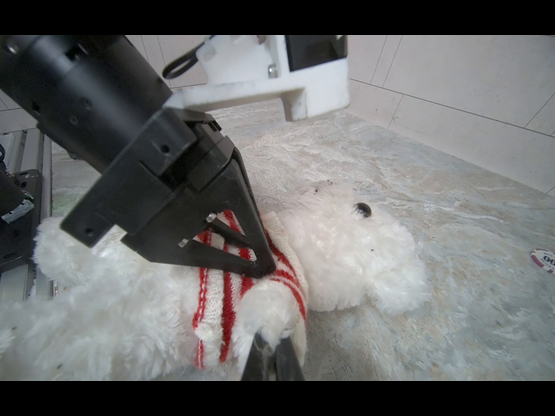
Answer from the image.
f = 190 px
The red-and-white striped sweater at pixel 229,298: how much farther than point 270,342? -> 4.6 cm.
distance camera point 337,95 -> It's 9.5 cm away.
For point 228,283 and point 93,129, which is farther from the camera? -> That would be point 228,283.
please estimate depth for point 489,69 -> The camera is 38.3 cm from point 489,69.
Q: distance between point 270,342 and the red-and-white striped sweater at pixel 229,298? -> It's about 5.2 cm.
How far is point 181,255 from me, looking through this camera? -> I'd say 10.8 cm.
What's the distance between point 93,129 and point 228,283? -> It comes to 9.9 cm.
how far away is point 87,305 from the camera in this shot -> Roughly 10.6 cm from the viewpoint.
